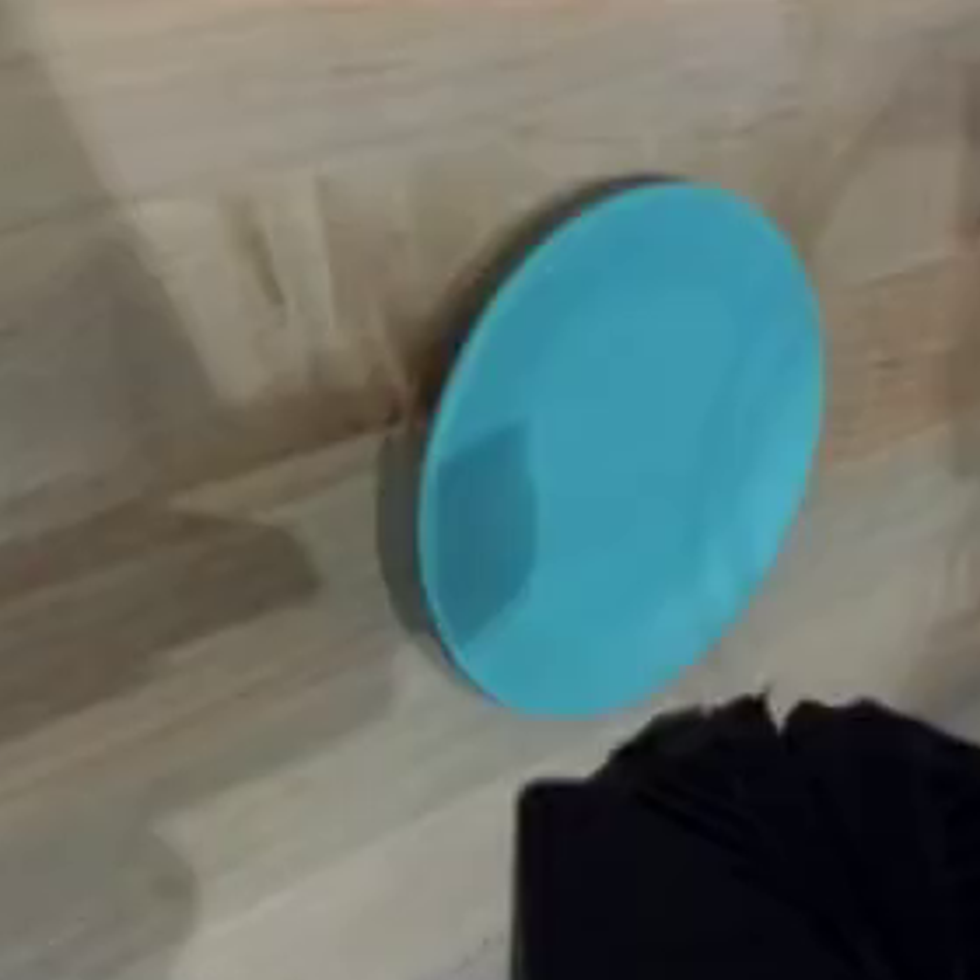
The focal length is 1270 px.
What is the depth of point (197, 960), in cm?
25.7
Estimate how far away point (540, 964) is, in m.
0.132
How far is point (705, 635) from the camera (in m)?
0.309
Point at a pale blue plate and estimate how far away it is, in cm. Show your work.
Location: (631, 397)
Edge pixels: (517, 710), (724, 193)
Size in pixels = √((724 - 517)² + (710 - 193)²) = 557 px
Real size ≈ 11.4 cm
Depth = focal length · real size / size in pixels = 1270 · 11.4 / 557 = 26.0 cm
